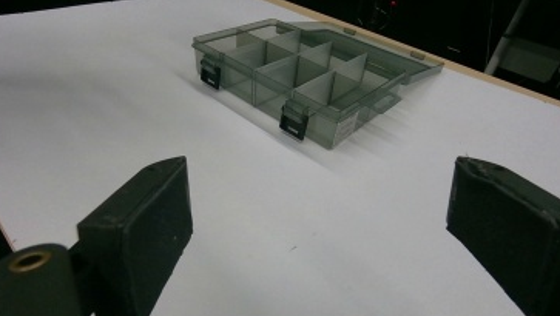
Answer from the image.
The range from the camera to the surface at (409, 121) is 34.8 centimetres.
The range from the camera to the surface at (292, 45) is 41.1 centimetres.
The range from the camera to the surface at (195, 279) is 19.5 centimetres.
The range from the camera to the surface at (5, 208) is 22.3 centimetres.
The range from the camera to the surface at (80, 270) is 6.4 centimetres.
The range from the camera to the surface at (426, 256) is 21.9 centimetres.
